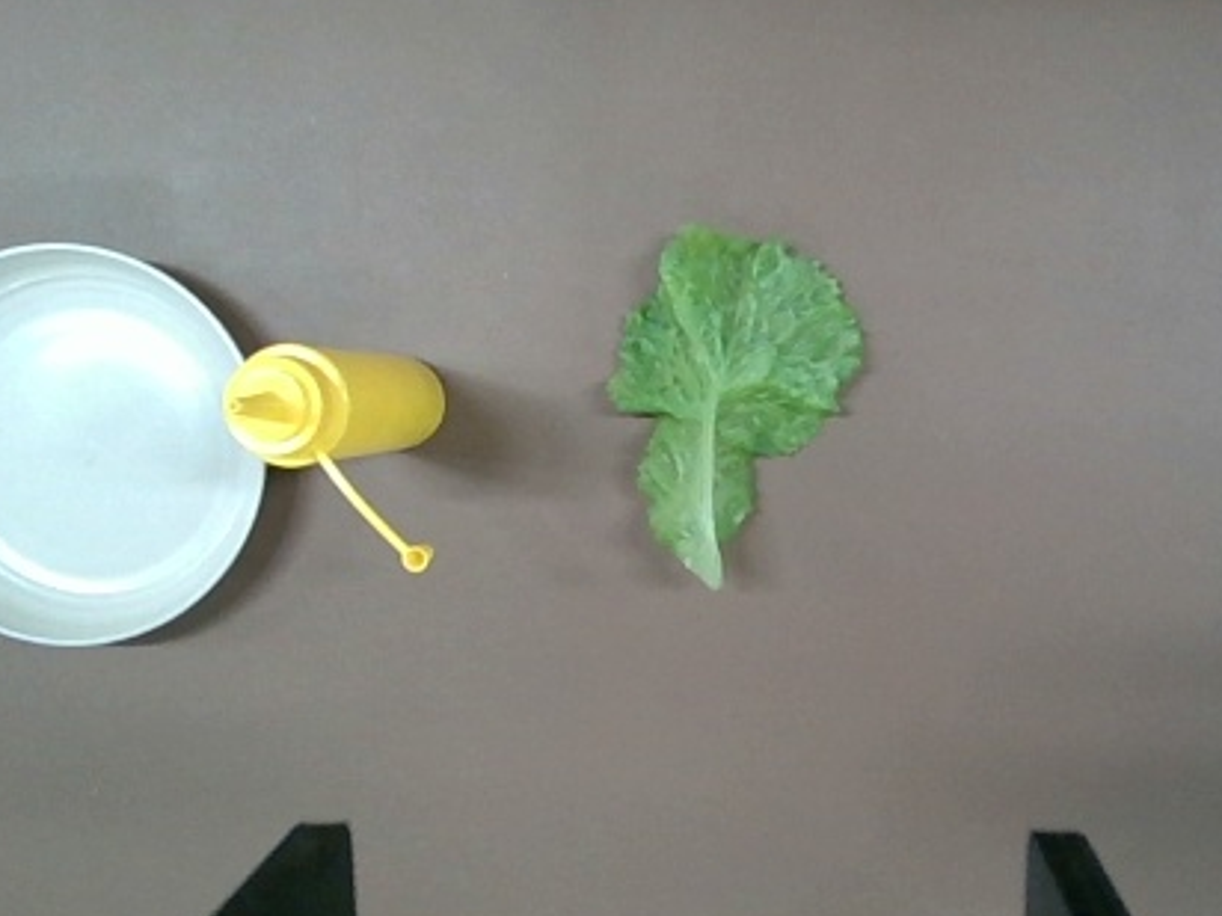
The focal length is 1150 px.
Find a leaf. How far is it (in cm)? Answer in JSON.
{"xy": [740, 354], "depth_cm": 56.3}
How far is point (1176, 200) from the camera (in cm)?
57.6
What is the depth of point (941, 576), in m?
0.589
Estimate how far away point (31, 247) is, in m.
0.551
